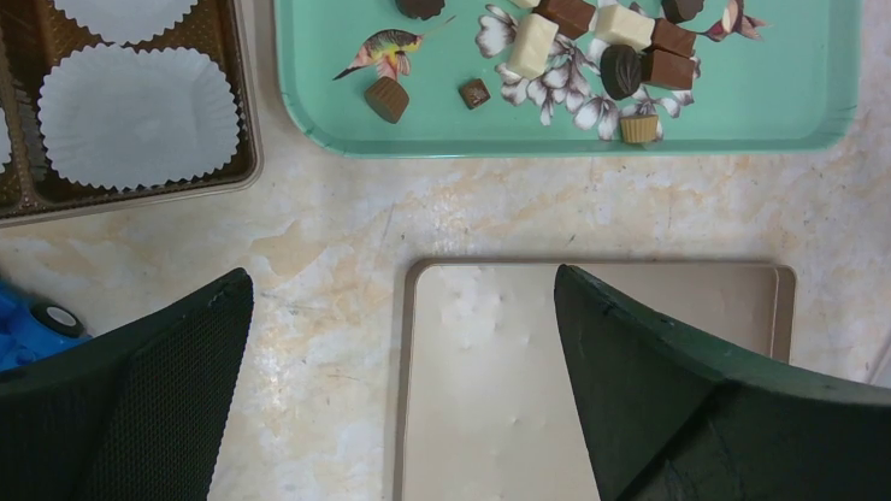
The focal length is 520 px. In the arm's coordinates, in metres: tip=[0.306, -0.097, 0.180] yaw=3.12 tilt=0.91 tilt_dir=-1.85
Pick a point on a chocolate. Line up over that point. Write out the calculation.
Chocolate: pixel (567, 12)
Where the gripper would land: (318, 244)
Gap right in the image ~ 0.151 m
Gap up in the image ~ 0.144 m
Image right, in the arm's axes = (cos(yaw), sin(yaw)) = (cos(3.12), sin(3.12)) = (-1.000, 0.022)
Image up, in the arm's axes = (-sin(yaw), cos(yaw)) = (-0.022, -1.000)
Move = gap right * image right + gap up * image up = 0.151 * (-1.000, 0.022) + 0.144 * (-0.022, -1.000) = (-0.154, -0.141) m
Goal = tip + move = (0.306, -0.097) + (-0.154, -0.141) = (0.152, -0.238) m
Distance to move = sqrt((-0.154)**2 + (-0.141)**2) = 0.209 m
Lined up to begin with (within 0.02 m)? 0.209 >= 0.02, so no
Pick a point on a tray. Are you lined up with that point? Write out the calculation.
Tray: pixel (751, 104)
Where the gripper would land: (318, 244)
Gap right in the image ~ 0.330 m
Gap up in the image ~ 0.102 m
Image right, in the arm's axes = (cos(yaw), sin(yaw)) = (cos(3.12), sin(3.12)) = (-1.000, 0.022)
Image up, in the arm's axes = (-sin(yaw), cos(yaw)) = (-0.022, -1.000)
Move = gap right * image right + gap up * image up = 0.330 * (-1.000, 0.022) + 0.102 * (-0.022, -1.000) = (-0.332, -0.095) m
Goal = tip + move = (0.306, -0.097) + (-0.332, -0.095) = (-0.026, -0.192) m
Distance to move = sqrt((-0.332)**2 + (-0.095)**2) = 0.345 m
Lined up (within 0.02 m)? 0.345 >= 0.02, so no
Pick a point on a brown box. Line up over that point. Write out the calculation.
Brown box: pixel (246, 104)
Where the gripper would land: (318, 244)
Gap right in the image ~ -0.042 m
Gap up in the image ~ 0.069 m
Image right, in the arm's axes = (cos(yaw), sin(yaw)) = (cos(3.12), sin(3.12)) = (-1.000, 0.022)
Image up, in the arm's axes = (-sin(yaw), cos(yaw)) = (-0.022, -1.000)
Move = gap right * image right + gap up * image up = -0.042 * (-1.000, 0.022) + 0.069 * (-0.022, -1.000) = (0.040, -0.070) m
Goal = tip + move = (0.306, -0.097) + (0.040, -0.070) = (0.346, -0.167) m
Distance to move = sqrt(0.040**2 + (-0.070)**2) = 0.081 m
Lined up to begin with (within 0.02 m)? 0.081 >= 0.02, so no
